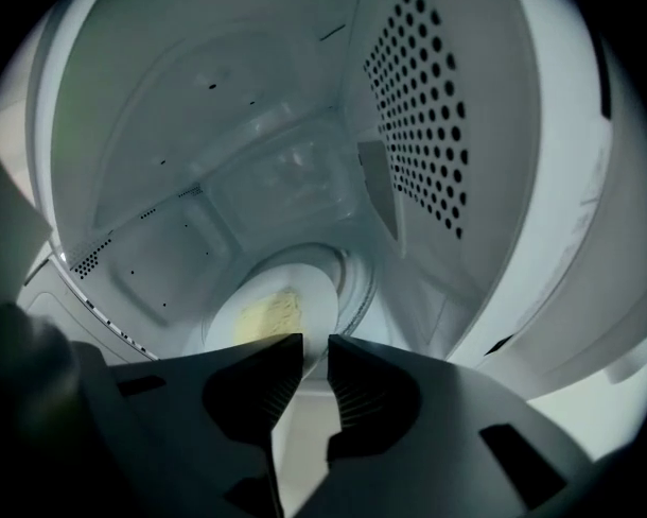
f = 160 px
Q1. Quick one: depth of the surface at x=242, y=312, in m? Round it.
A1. 0.15 m

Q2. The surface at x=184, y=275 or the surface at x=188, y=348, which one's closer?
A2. the surface at x=188, y=348

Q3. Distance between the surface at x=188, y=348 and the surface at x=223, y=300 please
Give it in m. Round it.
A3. 0.09 m

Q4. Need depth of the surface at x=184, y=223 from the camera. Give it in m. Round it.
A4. 0.23 m

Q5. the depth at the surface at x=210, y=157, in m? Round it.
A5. 0.18 m

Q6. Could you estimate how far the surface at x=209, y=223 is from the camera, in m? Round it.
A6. 0.28 m

